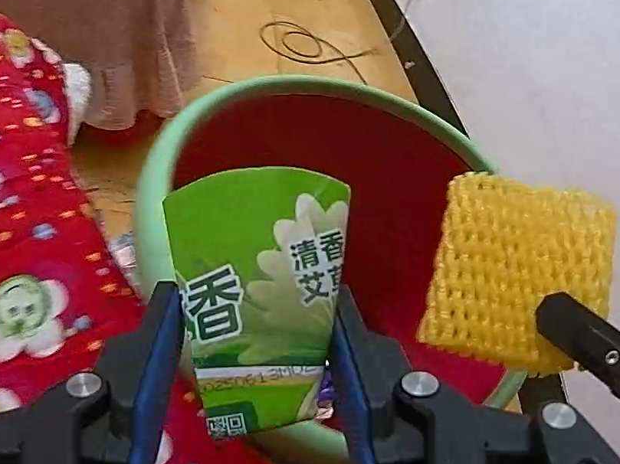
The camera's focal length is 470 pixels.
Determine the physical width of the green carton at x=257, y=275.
It's about 0.036 meters across.
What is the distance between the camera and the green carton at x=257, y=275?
The camera is 0.104 meters from the green carton at x=257, y=275.
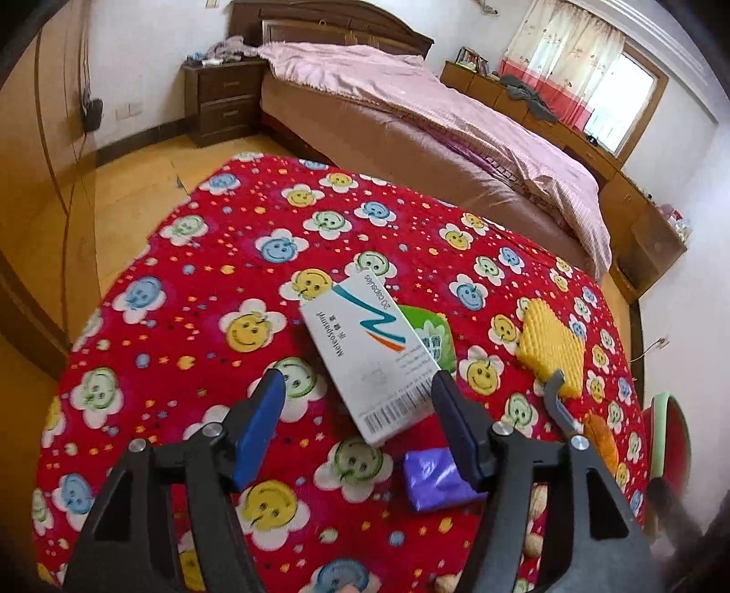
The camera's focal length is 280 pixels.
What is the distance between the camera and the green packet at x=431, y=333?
The camera is 0.157 meters from the green packet at x=431, y=333.
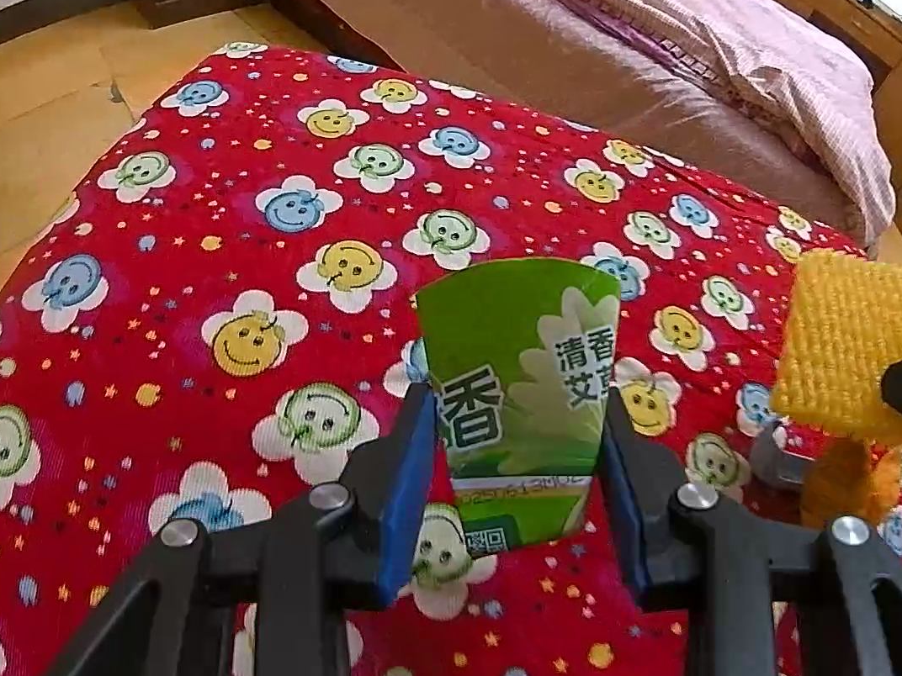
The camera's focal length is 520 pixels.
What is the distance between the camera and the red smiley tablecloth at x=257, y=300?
The camera is 0.183 meters from the red smiley tablecloth at x=257, y=300.
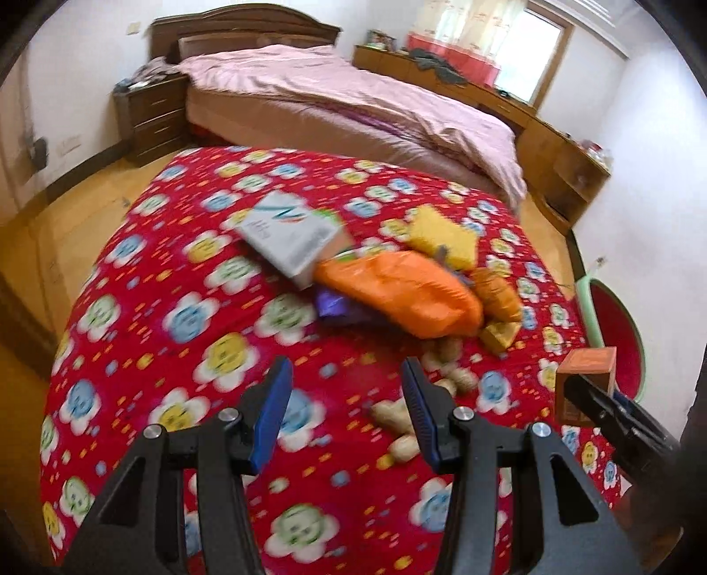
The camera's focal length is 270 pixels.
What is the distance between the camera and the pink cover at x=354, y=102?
The camera is 0.876 meters from the pink cover at x=354, y=102.
